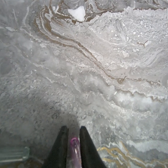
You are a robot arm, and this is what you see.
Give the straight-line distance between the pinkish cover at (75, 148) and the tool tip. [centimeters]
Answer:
That's about 1.3cm.
